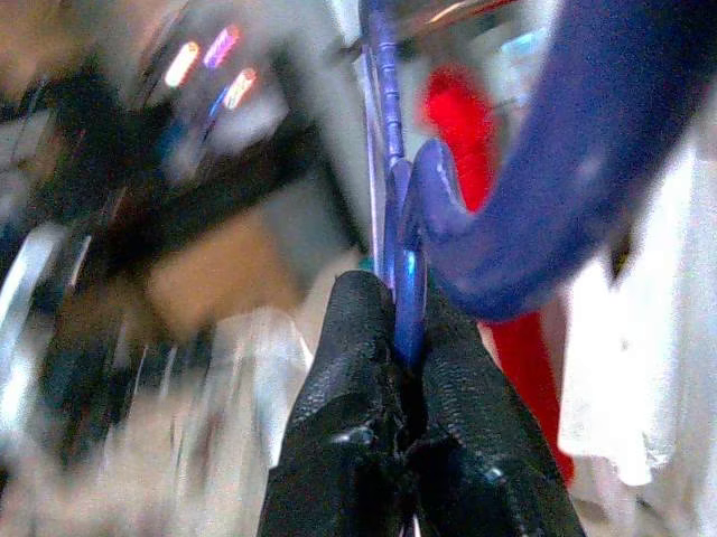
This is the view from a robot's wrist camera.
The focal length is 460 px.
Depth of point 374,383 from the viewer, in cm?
Roughly 6 centimeters
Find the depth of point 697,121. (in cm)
Roughly 5 centimeters
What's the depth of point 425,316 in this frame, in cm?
Roughly 7 centimeters
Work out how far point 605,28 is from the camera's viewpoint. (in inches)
Roughly 2 inches
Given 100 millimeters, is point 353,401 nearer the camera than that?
Yes
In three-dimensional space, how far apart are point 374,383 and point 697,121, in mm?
Roughly 48 millimeters
